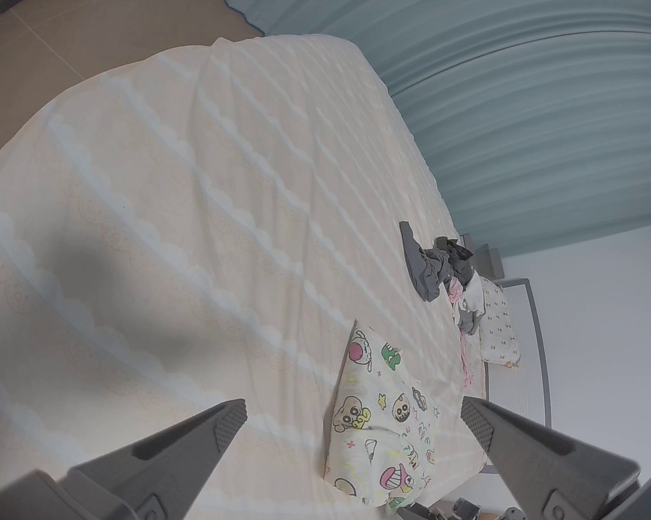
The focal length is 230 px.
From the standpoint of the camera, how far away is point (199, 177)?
19.9 centimetres

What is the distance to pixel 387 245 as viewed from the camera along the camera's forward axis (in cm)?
46.3

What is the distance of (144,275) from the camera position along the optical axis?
145 millimetres

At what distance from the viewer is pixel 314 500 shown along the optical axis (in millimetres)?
165

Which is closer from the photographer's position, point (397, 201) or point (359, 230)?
point (359, 230)

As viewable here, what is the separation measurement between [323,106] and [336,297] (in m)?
0.379

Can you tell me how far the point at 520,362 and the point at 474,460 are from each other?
0.807 meters

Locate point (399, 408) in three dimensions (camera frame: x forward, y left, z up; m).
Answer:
(0.268, -0.102, -0.207)

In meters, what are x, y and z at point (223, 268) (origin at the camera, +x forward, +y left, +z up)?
(0.196, 0.090, -0.006)

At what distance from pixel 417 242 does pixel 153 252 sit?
22.46 inches

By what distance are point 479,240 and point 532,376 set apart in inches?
47.88

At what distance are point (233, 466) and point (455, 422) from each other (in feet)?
2.535

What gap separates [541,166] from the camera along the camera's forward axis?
107.8 centimetres

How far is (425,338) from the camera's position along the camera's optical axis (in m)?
0.506

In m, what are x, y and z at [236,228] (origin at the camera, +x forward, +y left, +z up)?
(0.217, 0.086, 0.031)

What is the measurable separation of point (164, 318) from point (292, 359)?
12.6 centimetres

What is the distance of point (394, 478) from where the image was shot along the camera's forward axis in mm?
216

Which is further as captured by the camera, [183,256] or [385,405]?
[385,405]

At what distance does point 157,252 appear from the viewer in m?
0.157

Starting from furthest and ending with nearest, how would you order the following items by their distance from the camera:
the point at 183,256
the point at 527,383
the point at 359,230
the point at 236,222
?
the point at 527,383, the point at 359,230, the point at 236,222, the point at 183,256

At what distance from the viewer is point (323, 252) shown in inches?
11.99

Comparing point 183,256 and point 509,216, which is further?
point 509,216

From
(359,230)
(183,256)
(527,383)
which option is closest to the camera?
(183,256)
